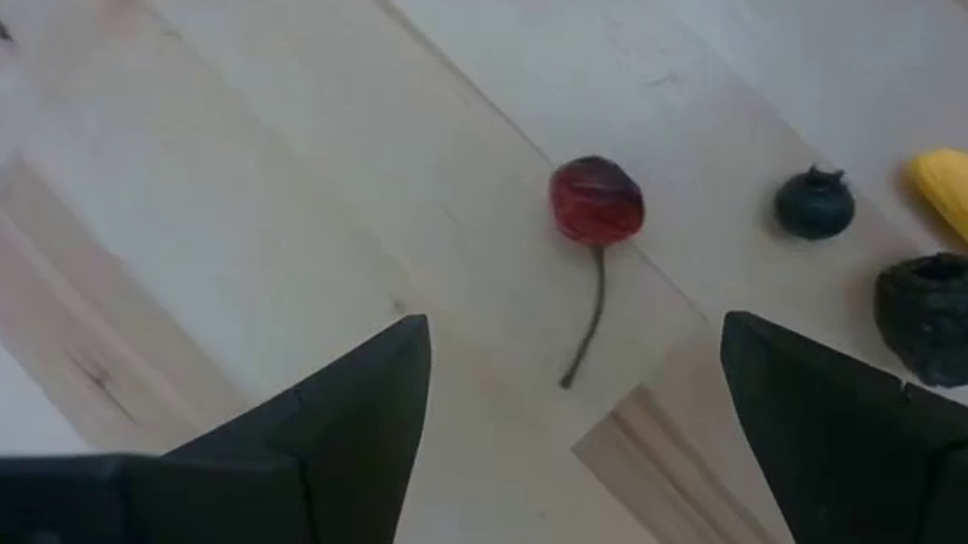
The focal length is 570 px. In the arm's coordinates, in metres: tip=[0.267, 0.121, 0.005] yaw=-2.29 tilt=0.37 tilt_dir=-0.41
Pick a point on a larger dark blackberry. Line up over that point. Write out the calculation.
Larger dark blackberry: pixel (944, 316)
Going straight down, the gripper lands at: (580, 316)
Gap right in the image ≈ 0.069 m
Gap up in the image ≈ 0.005 m
Image right, in the arm's axes = (cos(yaw), sin(yaw)) = (cos(-2.29), sin(-2.29)) = (-0.659, -0.752)
Image up, in the arm's axes = (-sin(yaw), cos(yaw)) = (0.752, -0.659)
Move = gap right · image right + gap up · image up = 0.069 · (-0.659, -0.752) + 0.005 · (0.752, -0.659) = (-0.042, -0.055) m
Goal = tip + move = (0.267, 0.121) + (-0.042, -0.055) = (0.225, 0.066) m
Length of the move = √((-0.042)² + (-0.055)²) = 0.069 m
Lined up already (within 0.02 m)? 0.069 ≥ 0.02, so no
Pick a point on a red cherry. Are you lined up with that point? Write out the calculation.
Red cherry: pixel (595, 201)
Going straight down, the gripper lands at: (580, 316)
Gap right in the image ≈ 0.003 m
Gap up in the image ≈ 0.025 m
Image right, in the arm's axes = (cos(yaw), sin(yaw)) = (cos(-2.29), sin(-2.29)) = (-0.659, -0.752)
Image up, in the arm's axes = (-sin(yaw), cos(yaw)) = (0.752, -0.659)
Move = gap right · image right + gap up · image up = 0.003 · (-0.659, -0.752) + 0.025 · (0.752, -0.659) = (0.017, -0.019) m
Goal = tip + move = (0.267, 0.121) + (0.017, -0.019) = (0.284, 0.102) m
Length of the move = √(0.017² + (-0.019)²) = 0.025 m
Lined up (within 0.02 m)? 0.025 ≥ 0.02, so no
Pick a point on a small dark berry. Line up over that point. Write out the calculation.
Small dark berry: pixel (815, 204)
Going straight down, the gripper lands at: (580, 316)
Gap right in the image ≈ 0.049 m
Gap up in the image ≈ 0.026 m
Image right, in the arm's axes = (cos(yaw), sin(yaw)) = (cos(-2.29), sin(-2.29)) = (-0.659, -0.752)
Image up, in the arm's axes = (-sin(yaw), cos(yaw)) = (0.752, -0.659)
Move = gap right · image right + gap up · image up = 0.049 · (-0.659, -0.752) + 0.026 · (0.752, -0.659) = (-0.013, -0.054) m
Goal = tip + move = (0.267, 0.121) + (-0.013, -0.054) = (0.254, 0.067) m
Length of the move = √((-0.013)² + (-0.054)²) = 0.056 m
Lined up already (within 0.02 m)? 0.056 ≥ 0.02, so no
